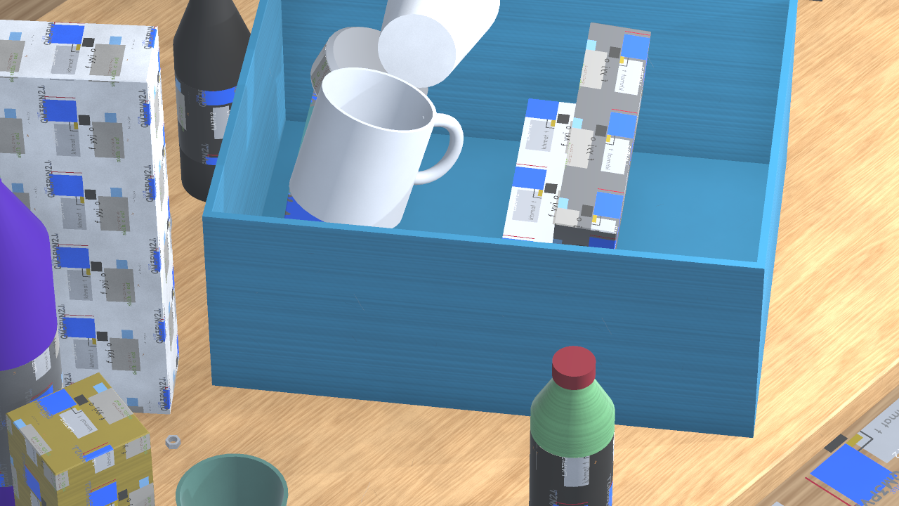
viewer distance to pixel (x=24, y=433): 2.90 metres
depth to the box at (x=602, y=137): 3.04 metres
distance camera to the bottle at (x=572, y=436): 2.91 metres
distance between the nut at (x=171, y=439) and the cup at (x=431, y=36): 0.35 metres
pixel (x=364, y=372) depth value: 3.08 metres
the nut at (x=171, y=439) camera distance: 3.07 metres
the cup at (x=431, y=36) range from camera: 3.09 metres
